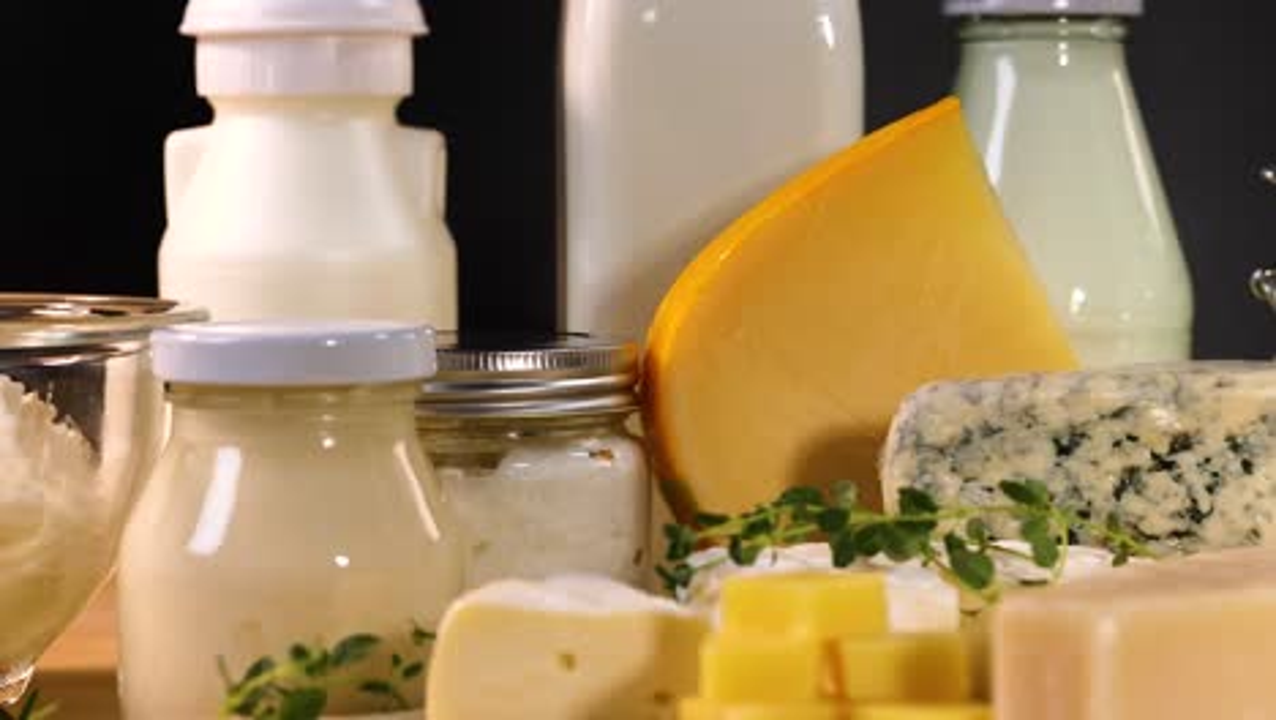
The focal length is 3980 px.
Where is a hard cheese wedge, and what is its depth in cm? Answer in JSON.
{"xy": [841, 320], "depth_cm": 101.3}
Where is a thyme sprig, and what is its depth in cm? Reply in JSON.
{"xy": [903, 535], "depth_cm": 87.1}
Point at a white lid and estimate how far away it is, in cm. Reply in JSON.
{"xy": [295, 353], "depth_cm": 85.2}
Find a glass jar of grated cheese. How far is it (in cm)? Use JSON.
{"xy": [541, 456], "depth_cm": 94.3}
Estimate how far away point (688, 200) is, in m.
1.057
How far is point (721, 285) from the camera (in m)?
1.002
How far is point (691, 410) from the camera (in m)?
1.000
